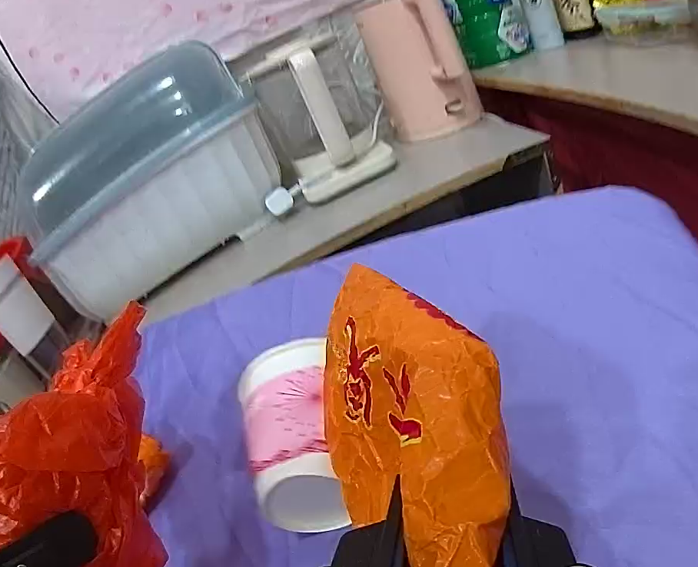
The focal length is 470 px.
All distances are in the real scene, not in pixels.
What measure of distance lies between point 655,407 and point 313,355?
174mm

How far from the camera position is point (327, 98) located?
589 mm

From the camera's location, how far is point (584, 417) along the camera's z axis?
19.8 cm

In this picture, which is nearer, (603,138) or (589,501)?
(589,501)

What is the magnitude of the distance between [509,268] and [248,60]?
662 millimetres

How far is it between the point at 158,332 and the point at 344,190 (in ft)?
1.029

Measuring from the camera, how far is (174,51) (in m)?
0.624

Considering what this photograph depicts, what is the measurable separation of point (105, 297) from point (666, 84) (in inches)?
30.83

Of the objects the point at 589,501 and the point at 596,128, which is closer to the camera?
the point at 589,501

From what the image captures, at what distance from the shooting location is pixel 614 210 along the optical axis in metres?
0.323

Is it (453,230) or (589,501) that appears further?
(453,230)

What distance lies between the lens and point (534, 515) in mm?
171

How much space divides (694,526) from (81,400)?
24.9cm

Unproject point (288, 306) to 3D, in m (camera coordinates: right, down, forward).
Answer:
(-0.051, 0.018, 0.398)

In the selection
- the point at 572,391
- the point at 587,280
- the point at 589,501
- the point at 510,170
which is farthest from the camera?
the point at 510,170

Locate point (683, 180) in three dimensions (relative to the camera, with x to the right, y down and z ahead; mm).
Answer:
(378, -140, 452)

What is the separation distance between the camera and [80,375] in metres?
0.196

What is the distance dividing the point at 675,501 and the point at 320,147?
650 mm

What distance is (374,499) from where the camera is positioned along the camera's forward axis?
12.9 centimetres

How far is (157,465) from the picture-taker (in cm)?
28.9

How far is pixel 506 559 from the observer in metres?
0.073

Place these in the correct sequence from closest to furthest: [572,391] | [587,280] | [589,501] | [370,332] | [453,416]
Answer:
1. [453,416]
2. [370,332]
3. [589,501]
4. [572,391]
5. [587,280]

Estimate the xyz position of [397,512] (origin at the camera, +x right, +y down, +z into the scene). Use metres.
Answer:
(0.009, 0.047, 0.091)
